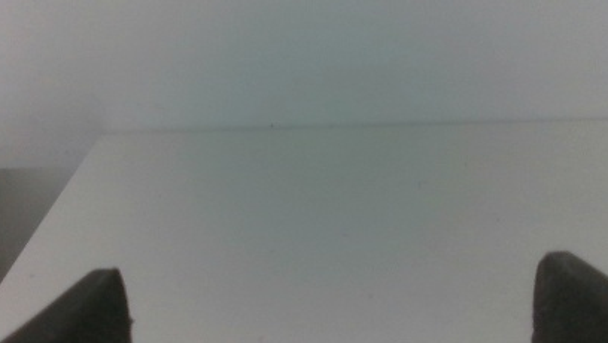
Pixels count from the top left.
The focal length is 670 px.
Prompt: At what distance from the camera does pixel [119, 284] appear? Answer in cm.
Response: Looks like 11.5 centimetres.

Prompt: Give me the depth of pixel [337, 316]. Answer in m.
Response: Roughly 0.417 metres from the viewpoint.

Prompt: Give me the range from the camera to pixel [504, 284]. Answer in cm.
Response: About 43.5 centimetres from the camera.

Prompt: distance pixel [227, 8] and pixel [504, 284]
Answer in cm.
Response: Straight line: 34.0 centimetres.

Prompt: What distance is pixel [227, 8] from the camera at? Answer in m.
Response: The depth is 0.605 metres.

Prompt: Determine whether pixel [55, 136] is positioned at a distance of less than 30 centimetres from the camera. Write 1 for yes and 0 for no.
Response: 0

